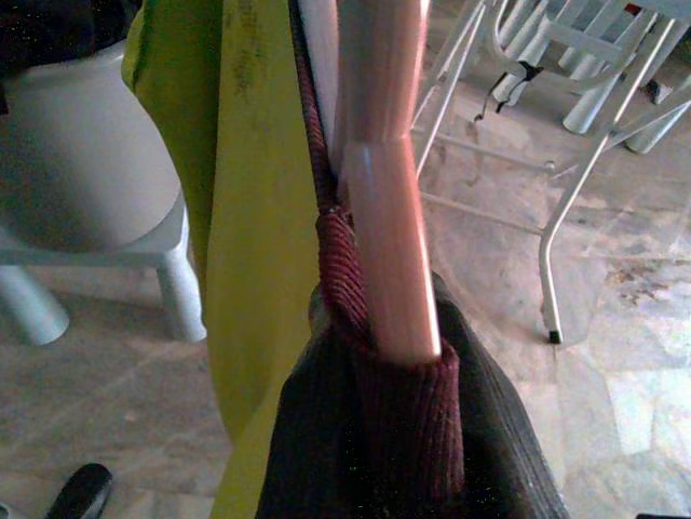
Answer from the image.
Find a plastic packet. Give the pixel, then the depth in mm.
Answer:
I can't spot any plastic packet.
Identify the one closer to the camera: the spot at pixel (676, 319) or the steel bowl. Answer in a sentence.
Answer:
I can't spot any steel bowl.
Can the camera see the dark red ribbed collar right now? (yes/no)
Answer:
yes
